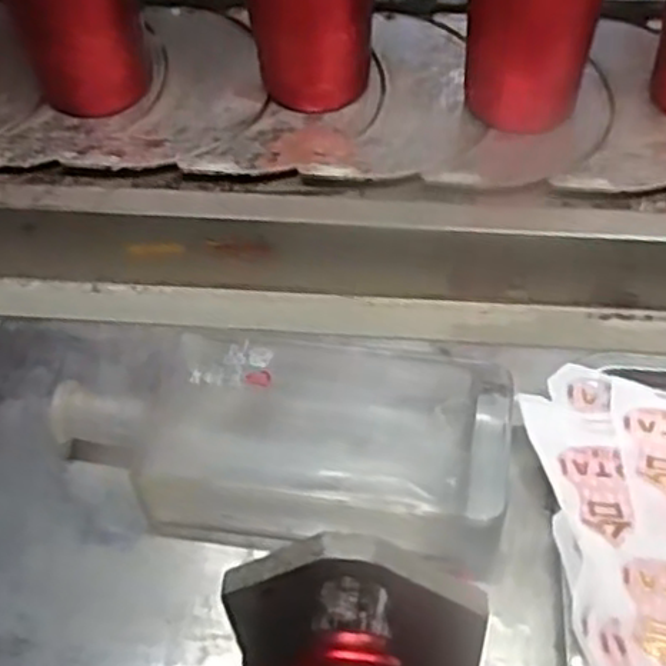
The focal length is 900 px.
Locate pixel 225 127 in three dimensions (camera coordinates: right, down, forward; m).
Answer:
(-0.074, -0.141, 0.607)

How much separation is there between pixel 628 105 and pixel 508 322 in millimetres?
179

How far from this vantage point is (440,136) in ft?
1.945

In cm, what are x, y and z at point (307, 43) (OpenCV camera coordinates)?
(-1.6, -18.7, 56.7)

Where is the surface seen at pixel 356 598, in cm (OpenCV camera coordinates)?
(0.8, 8.9, 31.0)

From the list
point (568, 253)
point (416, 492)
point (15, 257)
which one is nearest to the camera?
point (416, 492)

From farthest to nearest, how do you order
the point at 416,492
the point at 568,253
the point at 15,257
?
the point at 15,257
the point at 568,253
the point at 416,492

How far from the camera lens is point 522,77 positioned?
567mm

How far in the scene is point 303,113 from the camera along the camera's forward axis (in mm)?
607

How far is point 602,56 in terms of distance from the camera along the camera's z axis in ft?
2.077

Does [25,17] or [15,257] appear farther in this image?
[15,257]

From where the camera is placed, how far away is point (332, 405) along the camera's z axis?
0.445 meters

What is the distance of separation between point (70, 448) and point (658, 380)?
1.054ft

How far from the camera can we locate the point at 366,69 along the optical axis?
1.995 feet

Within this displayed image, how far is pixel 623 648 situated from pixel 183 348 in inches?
9.89

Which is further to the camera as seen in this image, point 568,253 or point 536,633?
point 568,253

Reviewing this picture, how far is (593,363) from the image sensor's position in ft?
1.590

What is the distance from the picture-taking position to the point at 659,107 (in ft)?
1.944

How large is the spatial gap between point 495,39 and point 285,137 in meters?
0.150

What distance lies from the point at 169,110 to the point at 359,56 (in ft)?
0.466

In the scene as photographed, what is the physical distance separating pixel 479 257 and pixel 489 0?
0.156 meters

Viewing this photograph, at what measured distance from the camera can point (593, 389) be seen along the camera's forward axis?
18.79 inches

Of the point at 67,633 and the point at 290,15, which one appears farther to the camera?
the point at 290,15
